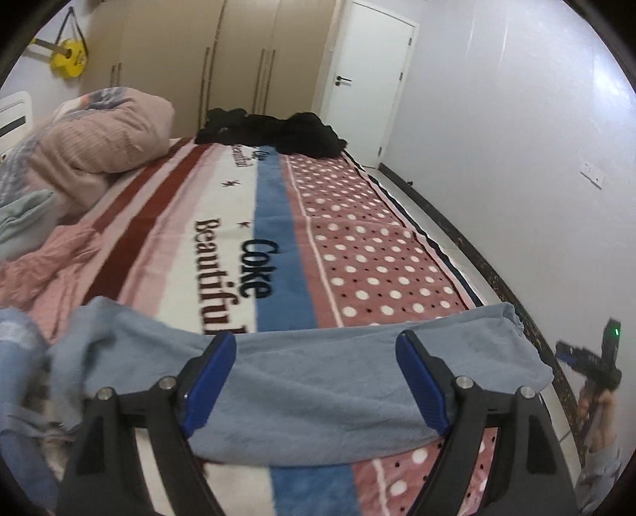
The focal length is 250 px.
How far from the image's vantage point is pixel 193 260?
366 mm

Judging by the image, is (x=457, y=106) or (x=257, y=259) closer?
(x=257, y=259)

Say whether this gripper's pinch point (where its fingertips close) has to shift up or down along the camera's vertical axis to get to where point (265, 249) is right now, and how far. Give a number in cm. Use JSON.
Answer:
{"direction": "up", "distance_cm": 6.5}

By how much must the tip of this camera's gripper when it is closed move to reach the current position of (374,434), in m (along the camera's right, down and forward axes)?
(0.056, 0.126, 0.058)

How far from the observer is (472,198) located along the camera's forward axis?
1.534 m

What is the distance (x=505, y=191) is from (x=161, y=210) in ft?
6.043

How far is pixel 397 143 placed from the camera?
2.402 m

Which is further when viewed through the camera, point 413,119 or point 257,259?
point 413,119

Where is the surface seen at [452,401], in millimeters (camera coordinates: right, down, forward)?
(44, 44, 62)

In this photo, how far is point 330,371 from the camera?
10.04 inches

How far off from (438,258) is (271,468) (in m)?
0.492

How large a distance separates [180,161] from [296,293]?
70.1 cm

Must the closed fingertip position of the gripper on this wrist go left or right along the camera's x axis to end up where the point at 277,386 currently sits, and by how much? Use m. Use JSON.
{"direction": "left", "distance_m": 0.041}

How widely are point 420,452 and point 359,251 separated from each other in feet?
1.153

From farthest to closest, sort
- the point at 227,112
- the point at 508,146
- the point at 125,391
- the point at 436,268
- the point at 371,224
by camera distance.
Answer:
the point at 508,146
the point at 227,112
the point at 371,224
the point at 436,268
the point at 125,391

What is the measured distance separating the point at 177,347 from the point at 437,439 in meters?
0.322

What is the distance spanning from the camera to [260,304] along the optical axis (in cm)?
32.4

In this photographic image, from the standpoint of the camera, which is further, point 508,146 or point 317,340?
point 508,146

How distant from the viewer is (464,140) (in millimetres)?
1501

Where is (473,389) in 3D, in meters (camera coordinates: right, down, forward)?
(0.053, 0.042, 0.062)

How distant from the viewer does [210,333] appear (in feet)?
0.905

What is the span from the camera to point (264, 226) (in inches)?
18.19

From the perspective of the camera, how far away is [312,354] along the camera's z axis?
10.66 inches

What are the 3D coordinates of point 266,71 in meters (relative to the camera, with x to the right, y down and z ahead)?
(-0.377, -1.485, 1.381)

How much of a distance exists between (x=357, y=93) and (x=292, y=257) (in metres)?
2.571

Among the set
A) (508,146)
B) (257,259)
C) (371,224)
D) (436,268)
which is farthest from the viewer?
(508,146)

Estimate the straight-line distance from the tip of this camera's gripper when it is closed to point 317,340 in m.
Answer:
0.163
